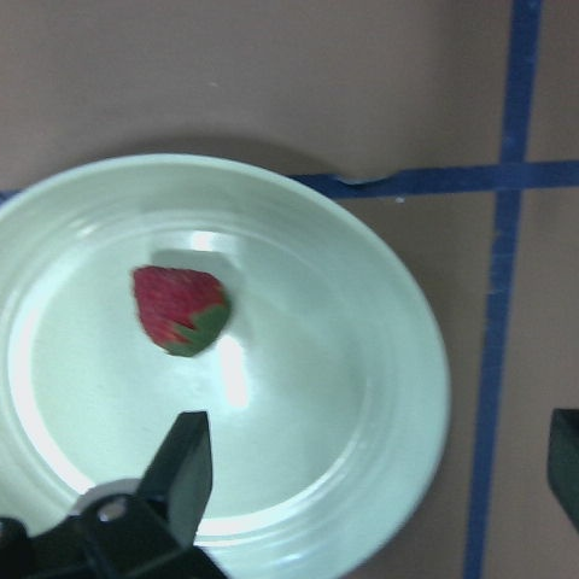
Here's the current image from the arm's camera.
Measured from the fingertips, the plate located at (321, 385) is 2.8 inches away.
